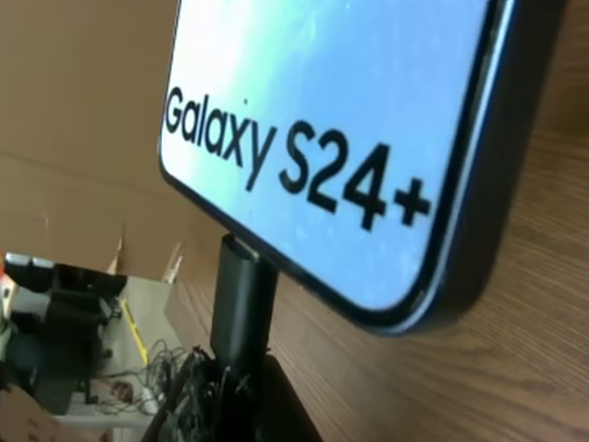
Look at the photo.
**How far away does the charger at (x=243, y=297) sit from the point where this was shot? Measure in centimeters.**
8.2 cm

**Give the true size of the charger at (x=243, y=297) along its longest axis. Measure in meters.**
0.020 m

